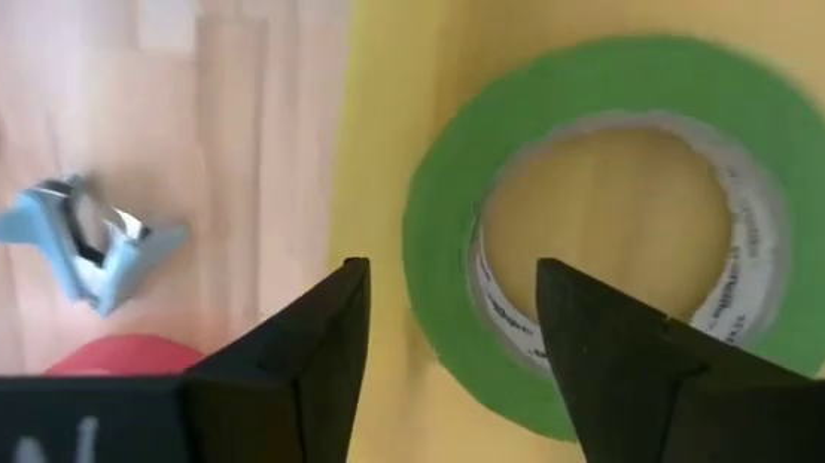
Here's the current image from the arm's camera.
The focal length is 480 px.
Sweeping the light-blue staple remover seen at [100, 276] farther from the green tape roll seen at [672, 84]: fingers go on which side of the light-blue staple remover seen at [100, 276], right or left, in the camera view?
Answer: Right.
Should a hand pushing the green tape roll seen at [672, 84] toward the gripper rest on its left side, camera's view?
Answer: No.
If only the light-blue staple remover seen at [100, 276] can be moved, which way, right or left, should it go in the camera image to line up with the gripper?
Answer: Right.
